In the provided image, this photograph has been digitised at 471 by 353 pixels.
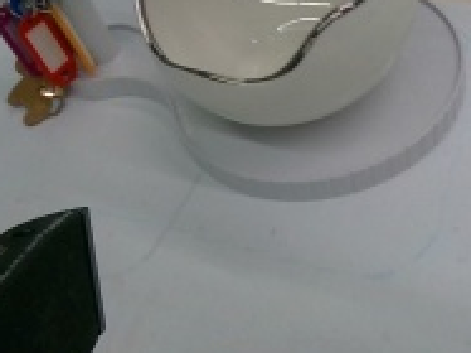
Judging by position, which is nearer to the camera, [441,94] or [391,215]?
[391,215]

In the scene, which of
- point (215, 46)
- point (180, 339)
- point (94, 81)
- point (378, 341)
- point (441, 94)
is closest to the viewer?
point (378, 341)

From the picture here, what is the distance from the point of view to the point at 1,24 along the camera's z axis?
33.7 cm

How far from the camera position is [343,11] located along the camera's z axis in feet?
0.703

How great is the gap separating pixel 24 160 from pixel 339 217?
0.655 ft

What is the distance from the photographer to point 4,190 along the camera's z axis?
33.8cm

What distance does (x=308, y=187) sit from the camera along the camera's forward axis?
10.53 inches

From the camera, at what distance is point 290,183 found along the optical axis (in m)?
0.267

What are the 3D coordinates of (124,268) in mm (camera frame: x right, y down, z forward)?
(-54, 46, 278)

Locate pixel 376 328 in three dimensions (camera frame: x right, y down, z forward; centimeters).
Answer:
(6.0, 6.4, 22.2)

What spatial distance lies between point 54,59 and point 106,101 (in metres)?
0.039

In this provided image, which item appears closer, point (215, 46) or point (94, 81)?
point (215, 46)

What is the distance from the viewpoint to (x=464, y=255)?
23.1 centimetres

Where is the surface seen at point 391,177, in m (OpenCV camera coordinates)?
(0.079, 0.001, 0.268)

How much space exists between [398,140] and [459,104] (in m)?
0.046

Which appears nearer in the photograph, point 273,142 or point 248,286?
point 248,286

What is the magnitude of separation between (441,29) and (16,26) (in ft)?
0.794

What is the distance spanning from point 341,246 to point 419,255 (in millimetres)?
36

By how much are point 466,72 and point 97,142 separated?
221mm

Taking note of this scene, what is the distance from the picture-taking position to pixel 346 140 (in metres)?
0.273

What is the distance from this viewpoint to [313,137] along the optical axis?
28.0cm

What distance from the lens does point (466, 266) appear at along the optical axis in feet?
0.748

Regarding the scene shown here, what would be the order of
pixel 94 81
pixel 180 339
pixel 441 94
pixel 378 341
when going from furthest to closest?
1. pixel 94 81
2. pixel 441 94
3. pixel 180 339
4. pixel 378 341
